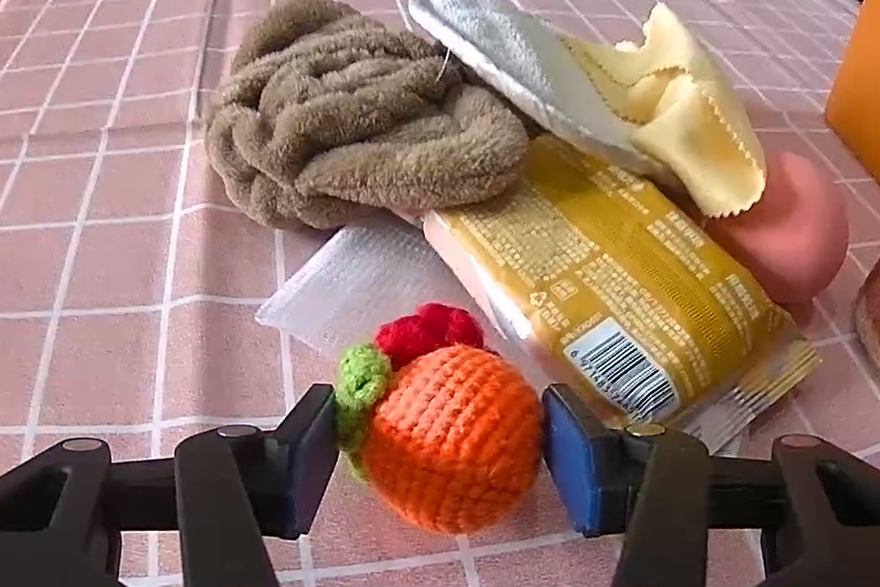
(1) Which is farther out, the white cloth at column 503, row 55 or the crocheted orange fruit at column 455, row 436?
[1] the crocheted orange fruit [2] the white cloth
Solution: 2
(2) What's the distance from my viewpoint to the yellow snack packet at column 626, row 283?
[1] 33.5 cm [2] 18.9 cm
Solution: 2
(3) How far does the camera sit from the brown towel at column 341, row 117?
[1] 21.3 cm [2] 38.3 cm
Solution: 1
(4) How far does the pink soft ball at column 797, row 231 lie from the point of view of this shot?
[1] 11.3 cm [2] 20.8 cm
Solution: 2
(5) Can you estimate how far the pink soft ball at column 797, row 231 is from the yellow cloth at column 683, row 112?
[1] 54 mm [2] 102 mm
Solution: 1
